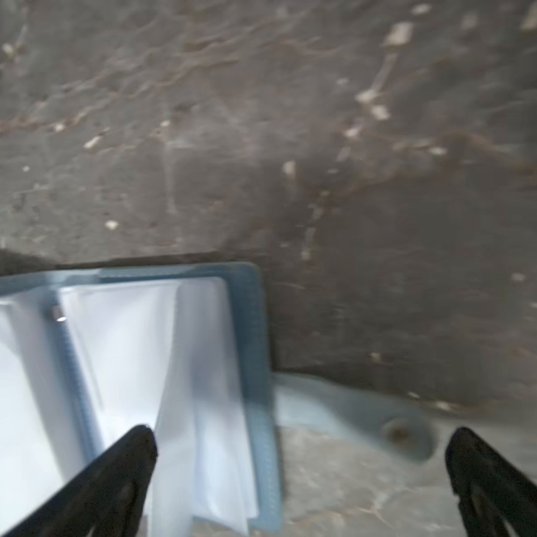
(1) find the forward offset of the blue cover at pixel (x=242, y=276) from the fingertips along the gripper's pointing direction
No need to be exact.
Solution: Along where the gripper points, the separation between its tips and the blue cover is 3 centimeters.
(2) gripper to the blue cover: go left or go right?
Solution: The blue cover is positioned to the gripper's left.
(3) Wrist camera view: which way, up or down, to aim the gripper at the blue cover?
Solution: The gripper, to aim squarely at the blue cover, must move in the image up.
